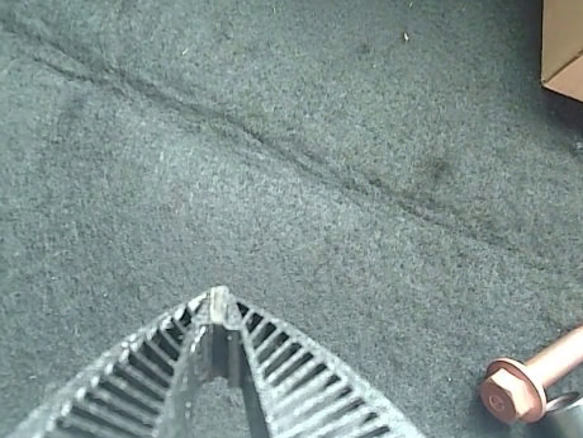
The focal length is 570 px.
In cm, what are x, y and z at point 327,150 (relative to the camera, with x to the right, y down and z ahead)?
(1.2, -2.4, 19.8)

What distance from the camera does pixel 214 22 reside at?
204 mm

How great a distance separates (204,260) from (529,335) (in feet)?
0.362

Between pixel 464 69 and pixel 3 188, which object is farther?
pixel 464 69

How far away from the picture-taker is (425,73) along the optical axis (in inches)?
8.74

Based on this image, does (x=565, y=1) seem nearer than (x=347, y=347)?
No

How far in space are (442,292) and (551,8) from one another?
140 mm

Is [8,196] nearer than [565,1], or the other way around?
[8,196]

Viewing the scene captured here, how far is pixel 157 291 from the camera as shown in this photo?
0.543 ft

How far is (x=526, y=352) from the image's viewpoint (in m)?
0.193

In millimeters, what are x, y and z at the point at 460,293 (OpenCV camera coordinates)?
(56, 25, 192)

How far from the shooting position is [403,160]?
205mm

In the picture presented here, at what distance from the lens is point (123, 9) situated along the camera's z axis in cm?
19.5

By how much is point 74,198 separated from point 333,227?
8.1 cm

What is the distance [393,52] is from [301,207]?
0.254ft

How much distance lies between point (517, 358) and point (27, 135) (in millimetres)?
169

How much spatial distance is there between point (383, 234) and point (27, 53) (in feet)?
0.419

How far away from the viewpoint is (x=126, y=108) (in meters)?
0.183

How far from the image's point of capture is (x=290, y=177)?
0.626 feet

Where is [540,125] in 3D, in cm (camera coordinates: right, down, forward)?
(9.7, -3.7, 22.8)

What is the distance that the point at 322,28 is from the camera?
217 mm
